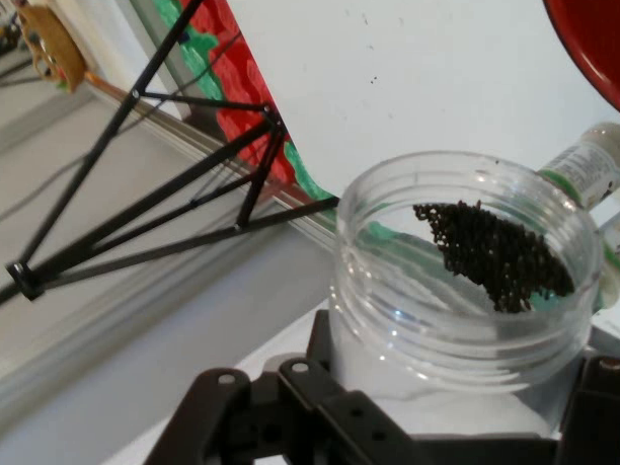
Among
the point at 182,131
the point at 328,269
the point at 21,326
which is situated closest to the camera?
the point at 328,269

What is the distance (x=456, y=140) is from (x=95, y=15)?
45.79 inches

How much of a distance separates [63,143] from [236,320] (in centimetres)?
159.3

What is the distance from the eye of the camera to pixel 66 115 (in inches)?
101.98

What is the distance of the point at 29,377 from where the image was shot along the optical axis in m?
1.04

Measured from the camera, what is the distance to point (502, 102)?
16.79 inches

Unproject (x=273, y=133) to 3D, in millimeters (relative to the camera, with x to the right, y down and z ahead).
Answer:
(-58, -155, 953)

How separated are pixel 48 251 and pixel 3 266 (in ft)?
0.55

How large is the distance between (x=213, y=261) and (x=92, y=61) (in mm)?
1028

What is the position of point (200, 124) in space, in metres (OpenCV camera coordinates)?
(-0.298, -0.295, 1.663)

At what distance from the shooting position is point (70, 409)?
1.01 meters

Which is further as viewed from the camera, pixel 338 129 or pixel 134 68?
pixel 134 68

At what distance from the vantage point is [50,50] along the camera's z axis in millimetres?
1776

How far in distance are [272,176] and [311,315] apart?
1.111 feet

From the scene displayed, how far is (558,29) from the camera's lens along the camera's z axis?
0.880 ft

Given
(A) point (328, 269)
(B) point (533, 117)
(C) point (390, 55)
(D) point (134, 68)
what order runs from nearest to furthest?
1. (B) point (533, 117)
2. (C) point (390, 55)
3. (A) point (328, 269)
4. (D) point (134, 68)

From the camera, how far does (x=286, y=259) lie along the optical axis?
111.6 cm

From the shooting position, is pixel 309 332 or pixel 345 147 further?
pixel 309 332

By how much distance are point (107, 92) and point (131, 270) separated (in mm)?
1382

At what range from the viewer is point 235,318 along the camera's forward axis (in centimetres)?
103.5

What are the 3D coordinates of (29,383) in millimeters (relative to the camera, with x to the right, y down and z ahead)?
(-473, 256, 1044)

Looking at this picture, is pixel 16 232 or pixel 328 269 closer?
pixel 328 269

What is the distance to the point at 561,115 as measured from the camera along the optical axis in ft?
1.27
